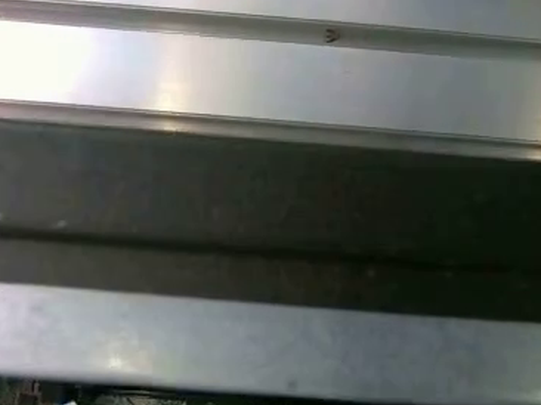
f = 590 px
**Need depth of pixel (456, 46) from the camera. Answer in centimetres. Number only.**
22.0

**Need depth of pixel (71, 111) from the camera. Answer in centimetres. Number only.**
22.6

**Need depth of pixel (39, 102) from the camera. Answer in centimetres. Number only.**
22.8

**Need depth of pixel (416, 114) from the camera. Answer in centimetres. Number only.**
21.8

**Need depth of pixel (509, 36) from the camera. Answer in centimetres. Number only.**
21.7

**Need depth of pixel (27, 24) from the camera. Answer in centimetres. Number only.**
23.2

